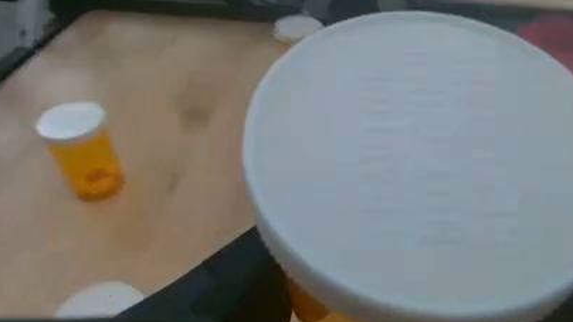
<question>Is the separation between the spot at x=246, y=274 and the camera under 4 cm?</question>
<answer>No.</answer>
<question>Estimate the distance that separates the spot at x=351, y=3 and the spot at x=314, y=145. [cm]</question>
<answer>53.0 cm.</answer>
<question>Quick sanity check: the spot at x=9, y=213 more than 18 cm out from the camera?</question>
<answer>Yes.</answer>
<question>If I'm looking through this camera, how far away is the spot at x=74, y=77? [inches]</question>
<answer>20.2 in.</answer>
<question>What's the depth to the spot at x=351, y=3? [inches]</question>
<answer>21.5 in.</answer>
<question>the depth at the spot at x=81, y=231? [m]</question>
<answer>0.352 m.</answer>
